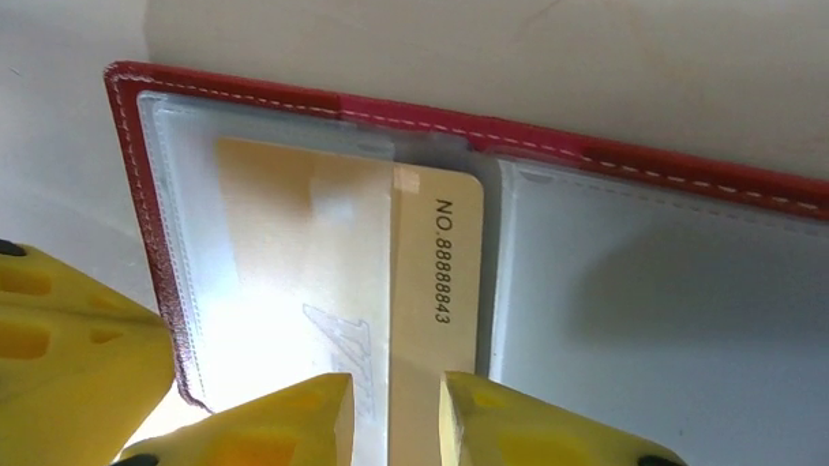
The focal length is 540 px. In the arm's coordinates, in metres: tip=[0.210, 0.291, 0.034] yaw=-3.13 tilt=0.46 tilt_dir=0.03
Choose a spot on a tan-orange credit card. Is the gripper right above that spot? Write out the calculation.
Tan-orange credit card: pixel (436, 277)
Going straight down, the gripper lands at: (429, 352)
Gap right in the image ≈ 0.000 m
Gap up in the image ≈ 0.018 m
Image right, in the arm's axes = (cos(yaw), sin(yaw)) = (cos(-3.13), sin(-3.13)) = (-1.000, -0.012)
Image up, in the arm's axes = (-sin(yaw), cos(yaw)) = (0.012, -1.000)
Move = gap right × image right + gap up × image up = 0.000 × (-1.000, -0.012) + 0.018 × (0.012, -1.000) = (0.000, -0.018) m
Goal = tip + move = (0.210, 0.291) + (0.000, -0.018) = (0.210, 0.273) m
Length of the move = √(0.000² + (-0.018)²) = 0.018 m
Lined up (within 0.02 m)? 0.018 < 0.02, so yes
